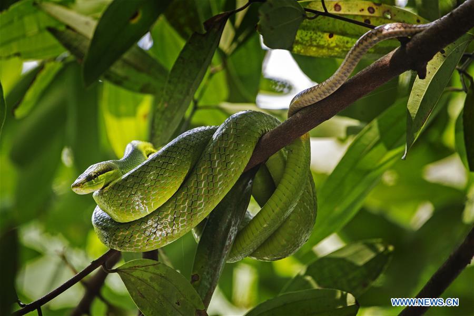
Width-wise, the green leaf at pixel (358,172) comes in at 4 cm.
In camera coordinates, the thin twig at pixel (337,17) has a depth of 64 cm.
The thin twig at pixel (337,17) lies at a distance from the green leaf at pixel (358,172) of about 21 cm.
